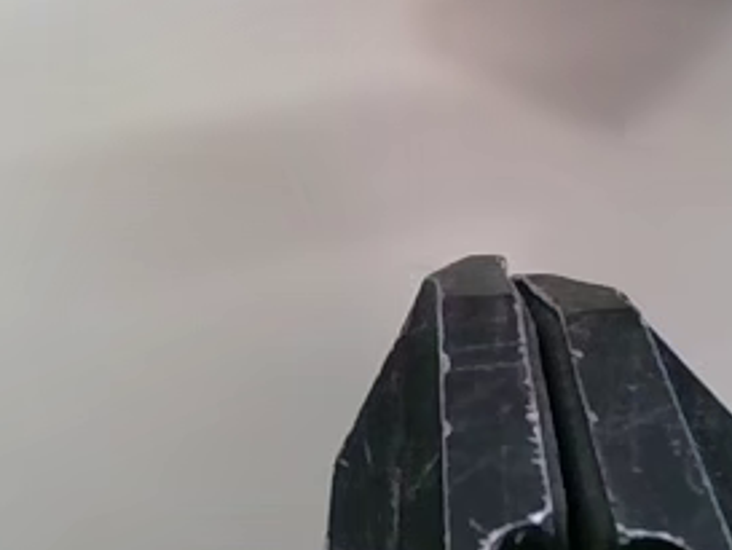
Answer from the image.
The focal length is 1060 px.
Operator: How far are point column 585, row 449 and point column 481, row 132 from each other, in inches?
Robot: Around 2.4 in.
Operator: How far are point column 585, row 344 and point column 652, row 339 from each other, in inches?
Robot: Around 0.2 in.
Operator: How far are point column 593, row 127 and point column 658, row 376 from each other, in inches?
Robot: Around 2.1 in.
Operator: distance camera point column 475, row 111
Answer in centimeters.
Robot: Around 12.3 cm.
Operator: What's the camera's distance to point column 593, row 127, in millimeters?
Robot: Around 120 mm.
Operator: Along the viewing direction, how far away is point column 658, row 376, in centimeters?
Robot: Around 7.3 cm.
